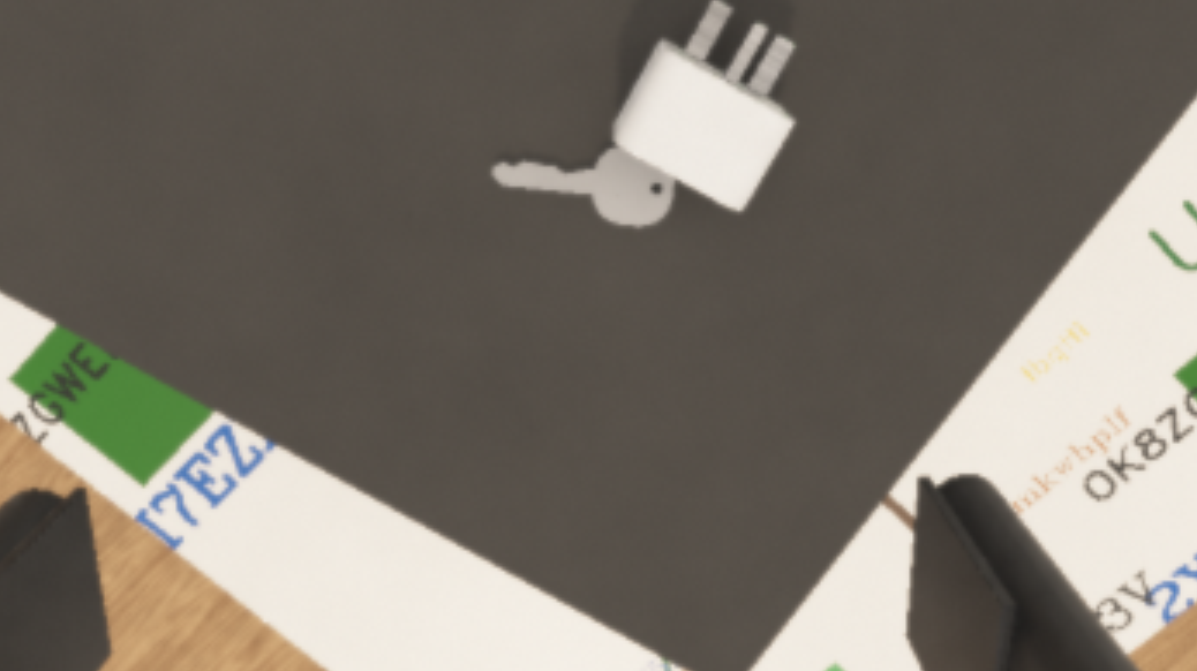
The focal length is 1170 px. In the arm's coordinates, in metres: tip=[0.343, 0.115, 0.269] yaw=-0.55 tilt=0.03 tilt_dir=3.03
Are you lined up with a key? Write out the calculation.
Key: at (607, 185)
Going straight down, the gripper lands at: (588, 163)
Error right in the image ≈ 0.006 m
Error up in the image ≈ -0.006 m
Image right, in the arm's axes = (cos(yaw), sin(yaw)) = (cos(-0.55), sin(-0.55)) = (0.853, -0.523)
Image up, in the arm's axes = (-sin(yaw), cos(yaw)) = (0.523, 0.853)
Move = error right · image right + error up · image up = 0.006 · (0.853, -0.523) + (-0.006) · (0.523, 0.853) = (0.002, -0.008) m
Target = tip + move = (0.343, 0.115) + (0.002, -0.008) = (0.345, 0.107) m
Length of the move = √(0.002² + (-0.008)²) = 0.008 m
Lined up (within 0.02 m)? 0.008 < 0.02, so yes
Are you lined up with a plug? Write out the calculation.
Plug: at (707, 112)
Going straight down, the gripper lands at: (588, 163)
Error right in the image ≈ 0.036 m
Error up in the image ≈ 0.022 m
Image right, in the arm's axes = (cos(yaw), sin(yaw)) = (cos(-0.55), sin(-0.55)) = (0.853, -0.523)
Image up, in the arm's axes = (-sin(yaw), cos(yaw)) = (0.523, 0.853)
Move = error right · image right + error up · image up = 0.036 · (0.853, -0.523) + 0.022 · (0.523, 0.853) = (0.042, 0.000) m
Target = tip + move = (0.343, 0.115) + (0.042, 0.000) = (0.385, 0.115) m
Length of the move = √(0.042² + 0.000²) = 0.042 m
Lined up (within 0.02 m)? 0.042 ≥ 0.02, so no
